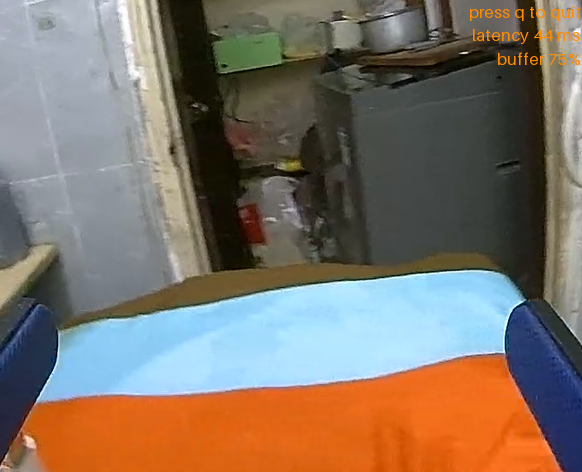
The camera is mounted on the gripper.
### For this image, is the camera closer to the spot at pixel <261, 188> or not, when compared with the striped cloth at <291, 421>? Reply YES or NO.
NO

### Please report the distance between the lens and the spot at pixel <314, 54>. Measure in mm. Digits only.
1990

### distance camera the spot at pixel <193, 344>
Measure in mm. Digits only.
525

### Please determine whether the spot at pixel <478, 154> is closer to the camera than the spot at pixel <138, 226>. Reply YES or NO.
NO

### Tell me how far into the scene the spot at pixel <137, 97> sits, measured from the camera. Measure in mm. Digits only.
817

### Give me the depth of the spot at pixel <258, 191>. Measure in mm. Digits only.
1889

